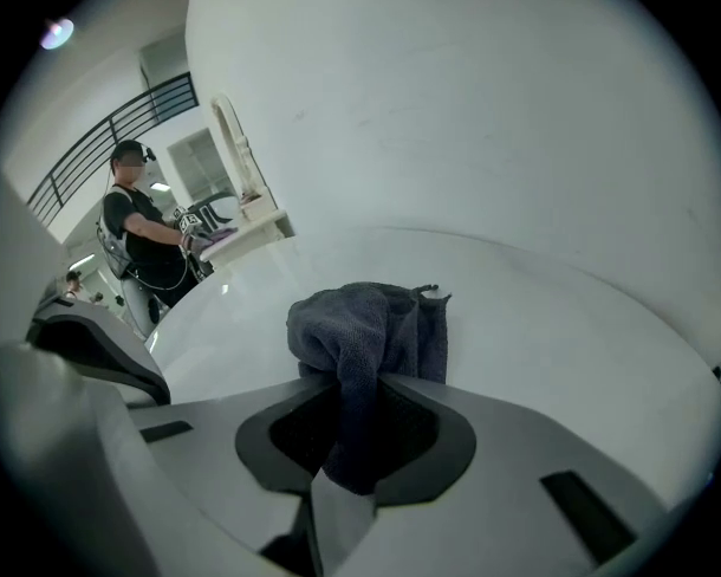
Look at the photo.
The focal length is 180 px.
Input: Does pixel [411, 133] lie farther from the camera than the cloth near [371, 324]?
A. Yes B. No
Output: A.
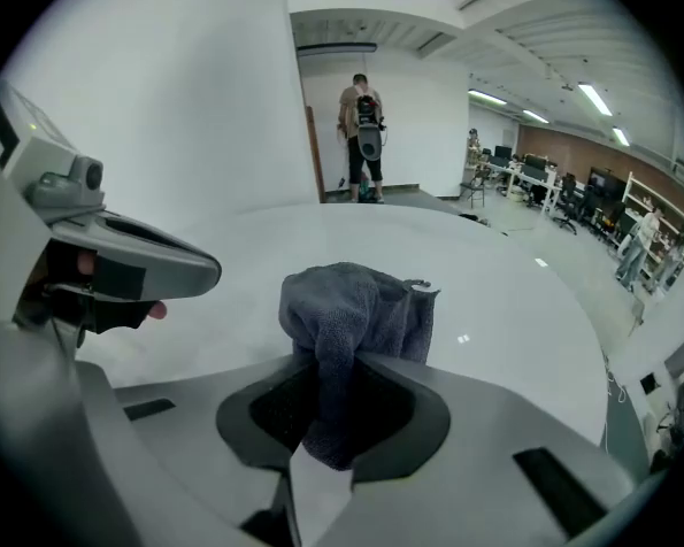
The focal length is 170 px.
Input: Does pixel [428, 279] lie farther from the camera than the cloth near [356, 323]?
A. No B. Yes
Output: B.
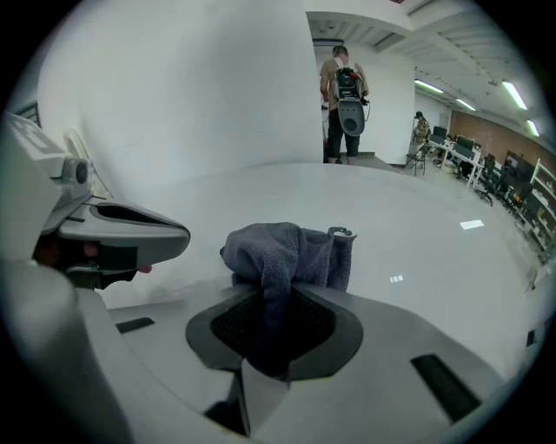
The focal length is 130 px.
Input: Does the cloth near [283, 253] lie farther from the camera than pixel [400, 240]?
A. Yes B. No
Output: B.
